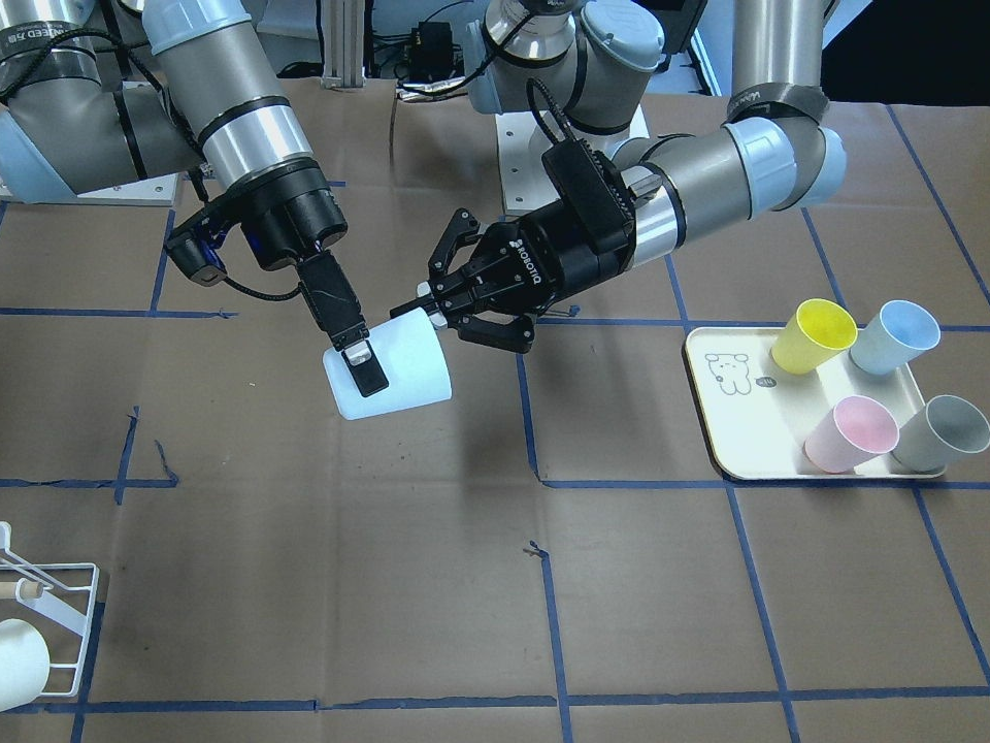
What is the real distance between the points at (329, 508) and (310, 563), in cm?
6.8
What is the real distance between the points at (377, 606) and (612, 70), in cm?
73.6
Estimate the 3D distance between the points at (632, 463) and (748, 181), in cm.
42.6
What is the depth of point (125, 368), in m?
0.918
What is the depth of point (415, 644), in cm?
76.9
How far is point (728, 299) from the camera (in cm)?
102.1
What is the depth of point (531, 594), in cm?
79.8
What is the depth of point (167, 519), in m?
0.827
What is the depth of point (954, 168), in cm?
117.2
